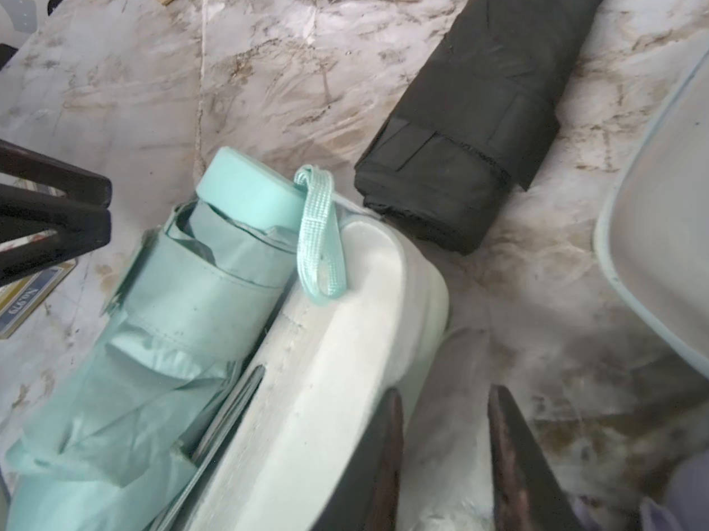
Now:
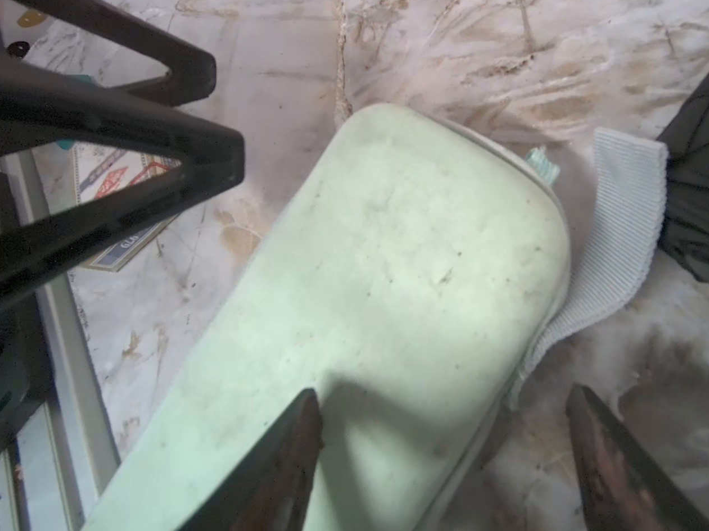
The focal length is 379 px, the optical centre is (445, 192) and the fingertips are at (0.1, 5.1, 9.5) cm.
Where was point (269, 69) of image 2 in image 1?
[142, 145]
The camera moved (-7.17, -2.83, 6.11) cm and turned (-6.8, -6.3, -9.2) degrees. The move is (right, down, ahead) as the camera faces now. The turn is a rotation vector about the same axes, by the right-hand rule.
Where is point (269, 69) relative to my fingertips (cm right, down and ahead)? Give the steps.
Match in image 1: (142, 145)
Lens distortion: small
Without the rotation = (142, 145) rotated by (6.8, 6.3, 9.2) degrees = (212, 61)
Shift in x = 212 - 269 = -57 px
Pixels from centre = 212 - 445 = -233 px
Depth = (focal length * move right - pixels from centre * move ahead) / shift = (379 * (-7.17) - (-233) * 6.11) / (-57) = (-2717.43 - (-1423.63)) / (-57) = -1293.8 / (-57) = 22.7 cm
Right of the camera: about -10.6 cm
Down from the camera: about -6.9 cm
From the fingertips = (right, down, depth) - fingertips = (-10.6, -6.9, 22.7) - (0.1, 5.1, 9.5) = (-10.7, -12.0, 13.2) cm
Between the fingers? no
